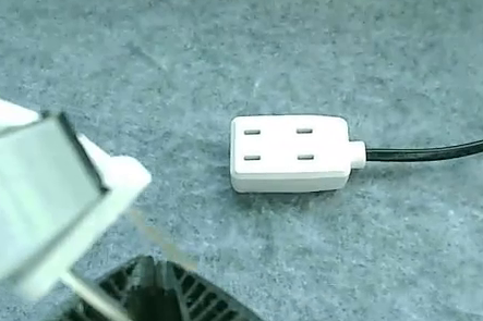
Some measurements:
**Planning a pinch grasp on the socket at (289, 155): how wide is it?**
33 millimetres

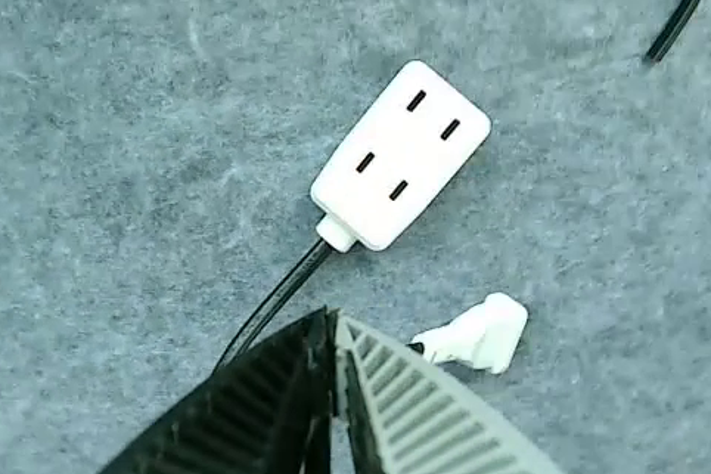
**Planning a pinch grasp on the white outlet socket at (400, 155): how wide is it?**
30 millimetres

